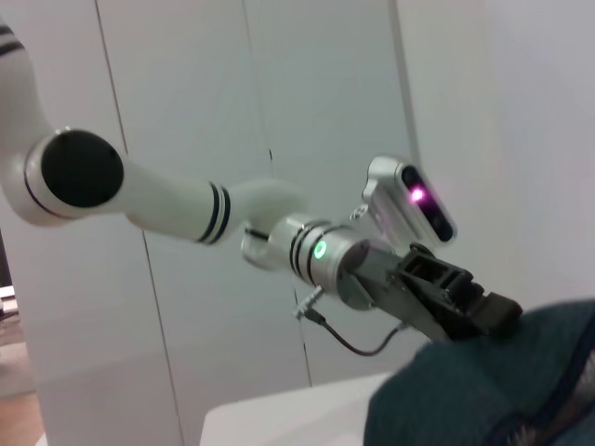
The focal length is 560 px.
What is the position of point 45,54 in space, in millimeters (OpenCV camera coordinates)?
(-612, -404, 1347)

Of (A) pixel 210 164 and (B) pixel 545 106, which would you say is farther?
(A) pixel 210 164

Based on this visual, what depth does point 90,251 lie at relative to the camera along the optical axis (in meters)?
1.446

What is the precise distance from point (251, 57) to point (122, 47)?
0.307 meters

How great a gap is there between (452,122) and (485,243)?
0.250m

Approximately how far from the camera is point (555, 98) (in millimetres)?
804

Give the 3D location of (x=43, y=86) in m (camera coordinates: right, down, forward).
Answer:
(-0.620, -0.329, 1.354)

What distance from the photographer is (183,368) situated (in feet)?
4.855

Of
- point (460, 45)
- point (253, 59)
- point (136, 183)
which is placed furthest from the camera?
point (253, 59)

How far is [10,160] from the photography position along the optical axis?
0.443 meters

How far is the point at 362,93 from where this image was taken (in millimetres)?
1336

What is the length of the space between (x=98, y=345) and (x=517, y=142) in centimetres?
113.2

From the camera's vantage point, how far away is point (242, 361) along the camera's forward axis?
1474 millimetres

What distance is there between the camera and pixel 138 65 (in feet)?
4.422

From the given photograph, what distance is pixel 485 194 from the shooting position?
1.060 metres

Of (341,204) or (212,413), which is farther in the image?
(341,204)

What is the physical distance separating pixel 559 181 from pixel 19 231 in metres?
1.261

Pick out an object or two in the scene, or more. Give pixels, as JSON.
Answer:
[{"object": "bag", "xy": [483, 391]}]
